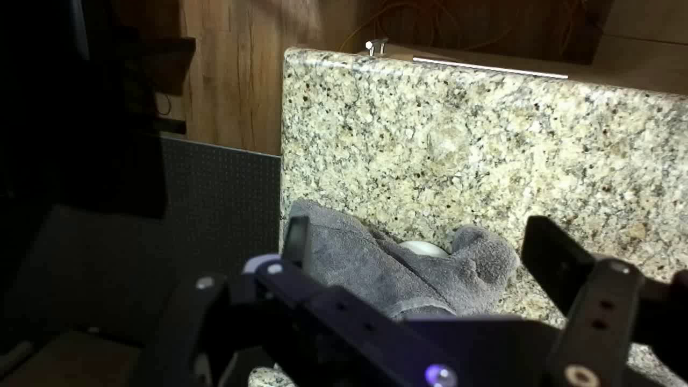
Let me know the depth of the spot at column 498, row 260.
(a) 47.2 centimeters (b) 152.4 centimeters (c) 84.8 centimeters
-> a
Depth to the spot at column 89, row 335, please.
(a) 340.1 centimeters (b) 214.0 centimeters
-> b
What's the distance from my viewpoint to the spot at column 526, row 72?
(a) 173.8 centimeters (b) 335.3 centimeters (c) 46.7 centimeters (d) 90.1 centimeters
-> c
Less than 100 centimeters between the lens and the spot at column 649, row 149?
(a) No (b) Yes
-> b
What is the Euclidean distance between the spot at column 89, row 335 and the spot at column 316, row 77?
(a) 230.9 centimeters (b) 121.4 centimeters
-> a
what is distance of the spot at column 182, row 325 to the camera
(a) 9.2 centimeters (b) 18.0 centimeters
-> a
